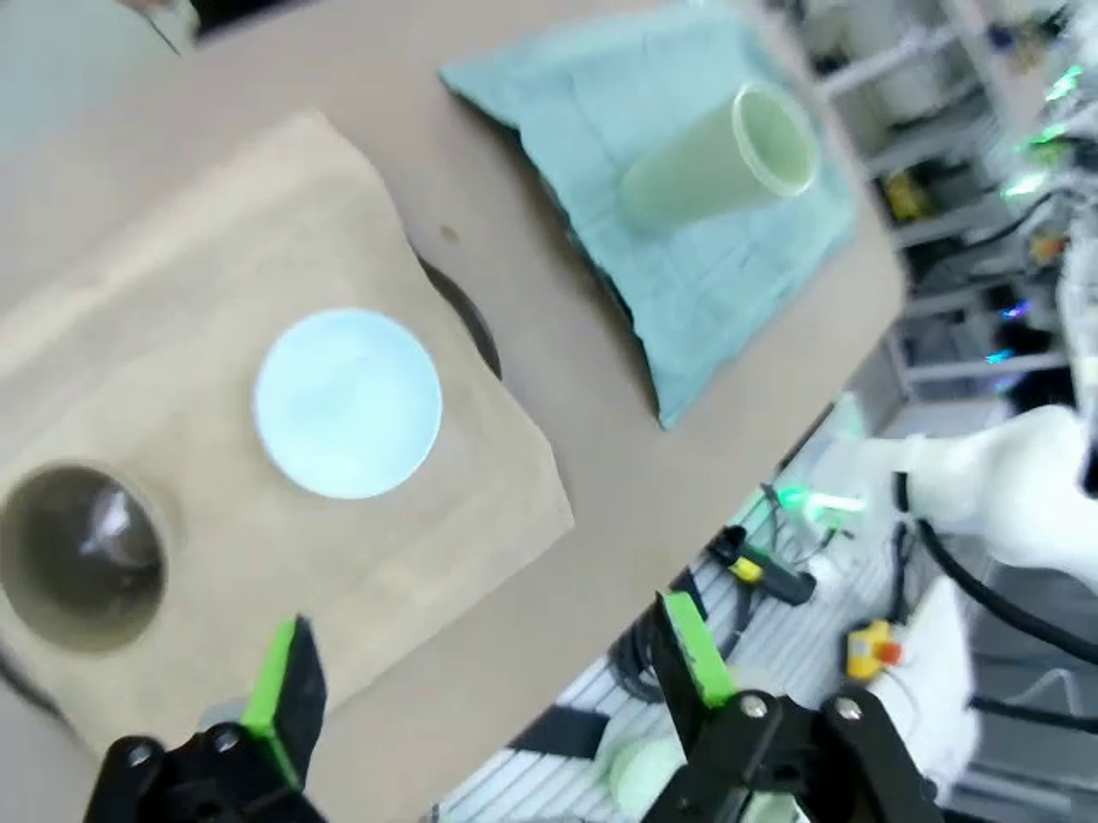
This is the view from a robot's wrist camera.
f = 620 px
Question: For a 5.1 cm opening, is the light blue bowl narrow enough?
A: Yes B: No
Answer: B

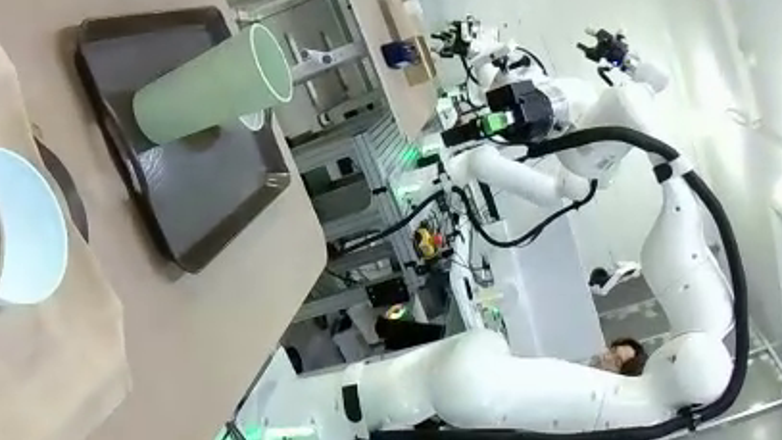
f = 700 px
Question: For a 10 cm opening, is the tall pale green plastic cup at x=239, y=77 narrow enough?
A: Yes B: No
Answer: A

